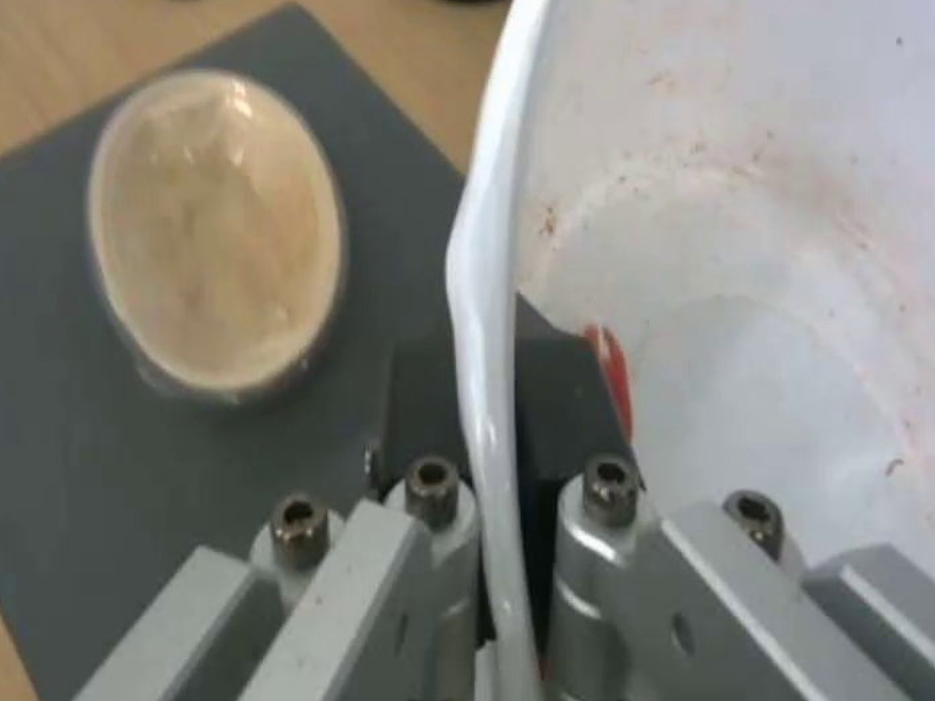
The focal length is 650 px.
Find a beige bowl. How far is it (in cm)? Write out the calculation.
Location: (216, 210)
Opposite edges: (185, 72), (250, 395)
Size in the image = sqrt((250 - 185)**2 + (395 - 72)**2) = 329 px
Real size ~ 21.6 cm
Depth = focal length * real size / size in the image = 650 * 21.6 / 329 = 42.7 cm
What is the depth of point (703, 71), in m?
0.178
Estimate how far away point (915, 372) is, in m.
0.188
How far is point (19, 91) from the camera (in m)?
0.539
